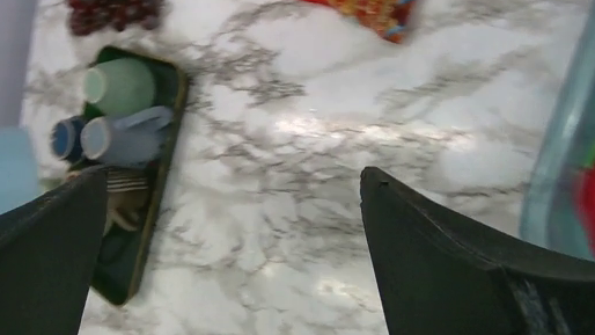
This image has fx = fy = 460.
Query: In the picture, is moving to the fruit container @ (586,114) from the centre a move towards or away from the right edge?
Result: Towards
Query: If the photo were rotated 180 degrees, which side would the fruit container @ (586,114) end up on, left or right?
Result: Left
